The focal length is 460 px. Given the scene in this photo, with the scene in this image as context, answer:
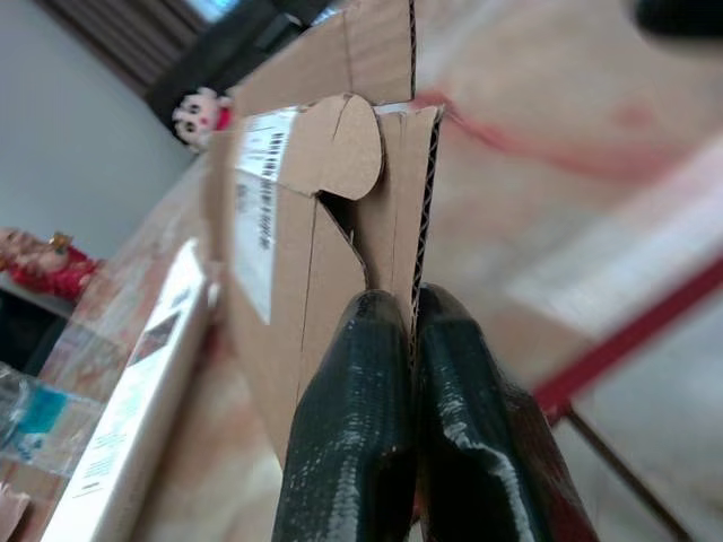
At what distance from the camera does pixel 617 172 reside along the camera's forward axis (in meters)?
0.152

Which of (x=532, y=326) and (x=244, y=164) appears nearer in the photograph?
(x=532, y=326)

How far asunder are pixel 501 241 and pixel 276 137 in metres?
0.092

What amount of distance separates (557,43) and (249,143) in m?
0.155

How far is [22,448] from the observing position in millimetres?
297

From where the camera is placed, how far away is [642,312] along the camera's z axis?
12.3 centimetres

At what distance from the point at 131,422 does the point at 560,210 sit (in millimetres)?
227

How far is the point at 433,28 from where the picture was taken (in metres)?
0.353

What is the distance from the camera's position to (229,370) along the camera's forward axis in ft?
0.842

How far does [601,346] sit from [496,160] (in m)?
0.102

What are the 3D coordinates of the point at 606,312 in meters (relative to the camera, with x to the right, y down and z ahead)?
(0.067, 0.012, 0.127)

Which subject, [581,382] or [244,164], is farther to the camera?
[244,164]

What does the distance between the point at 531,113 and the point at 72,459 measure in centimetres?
35.7

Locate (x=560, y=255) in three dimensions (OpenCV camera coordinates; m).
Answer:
(0.063, -0.005, 0.148)

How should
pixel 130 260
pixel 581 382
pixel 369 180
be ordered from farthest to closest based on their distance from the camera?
pixel 130 260 > pixel 581 382 > pixel 369 180

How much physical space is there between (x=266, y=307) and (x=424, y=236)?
0.109m

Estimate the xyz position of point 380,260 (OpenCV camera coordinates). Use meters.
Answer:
(0.003, -0.002, 0.100)

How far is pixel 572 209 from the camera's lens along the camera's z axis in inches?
6.15

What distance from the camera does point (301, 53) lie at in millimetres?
152

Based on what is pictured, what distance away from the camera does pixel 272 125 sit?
0.179 m

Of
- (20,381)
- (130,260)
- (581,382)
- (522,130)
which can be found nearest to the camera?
(581,382)

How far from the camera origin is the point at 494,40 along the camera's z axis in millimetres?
270

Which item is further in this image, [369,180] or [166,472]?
[166,472]
